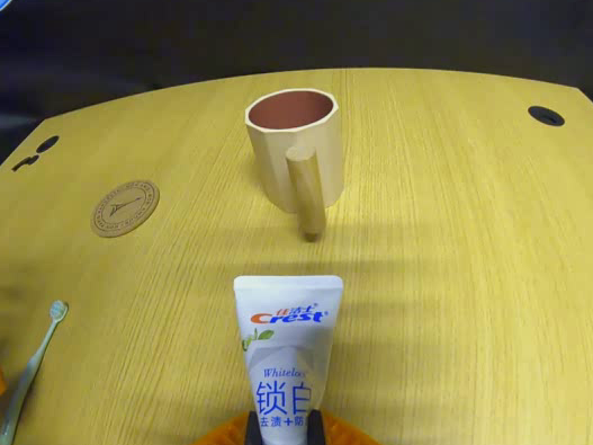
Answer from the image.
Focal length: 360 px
Edge to edge, how wide is the beige handled cup?
72 millimeters

Distance of the beige handled cup located at <291, 117> relative to the toothbrush located at <56, 309>?
319 millimeters

How far back from the lens is the toothbrush?
319 millimeters

